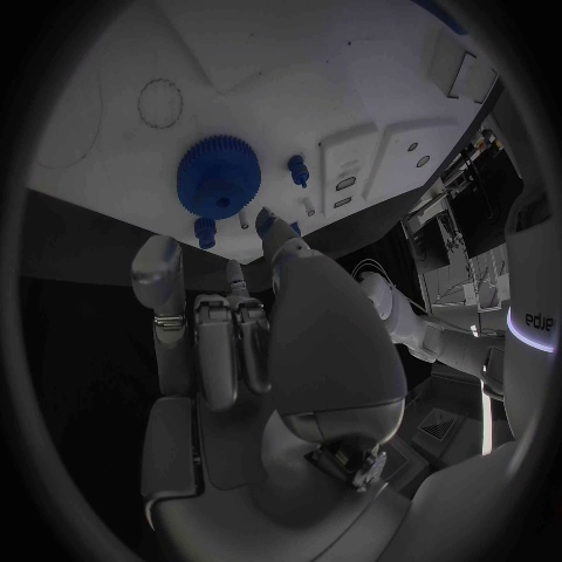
The z-distance from the camera to the gear seen at [219, 176] is 83 mm.
Of the point at [395, 254] and the point at [223, 129], the one sitting further away is the point at [395, 254].
Taking depth into account, the point at [292, 210] and the point at [395, 254] are 1403 mm apart.
Comparing the point at [276, 199] with the point at [292, 210], the nearer to the camera is the point at [276, 199].
Measured from the camera, the farther of the point at [178, 182] and the point at [392, 194] is the point at [392, 194].
